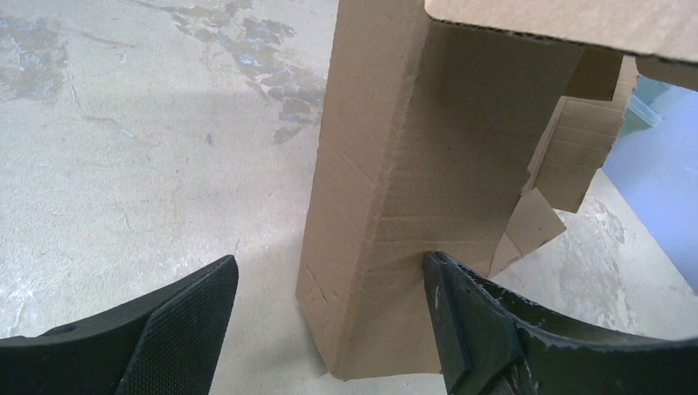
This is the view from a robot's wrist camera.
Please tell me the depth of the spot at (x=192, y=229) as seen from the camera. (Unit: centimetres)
About 23.0 centimeters from the camera.
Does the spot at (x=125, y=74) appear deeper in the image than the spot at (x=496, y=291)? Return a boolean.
True
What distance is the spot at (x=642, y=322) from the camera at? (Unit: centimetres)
I'd estimate 42.3 centimeters.
